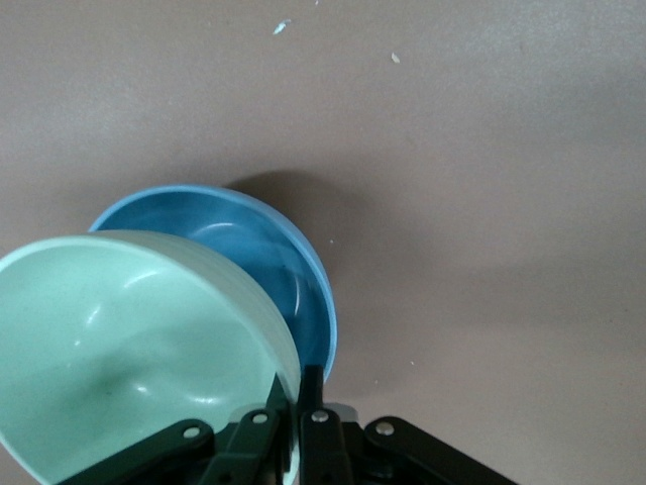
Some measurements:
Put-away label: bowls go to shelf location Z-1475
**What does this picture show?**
A black gripper holds the rim of a pale green bowl beside a blue bowl on a plain brownish-grey surface.

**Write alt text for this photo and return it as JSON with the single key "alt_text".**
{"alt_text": "Black gripper fingers pinching the edge of a mint green bowl, with a blue bowl partly hidden behind it"}

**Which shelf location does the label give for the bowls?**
Z-1475

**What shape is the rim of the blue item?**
Its rim is round.

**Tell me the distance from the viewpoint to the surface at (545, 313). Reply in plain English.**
I'd estimate 214 millimeters.

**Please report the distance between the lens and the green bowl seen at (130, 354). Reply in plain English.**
It's roughly 185 millimeters from the lens.

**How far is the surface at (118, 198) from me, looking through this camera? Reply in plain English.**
The camera is 232 millimeters from the surface at (118, 198).

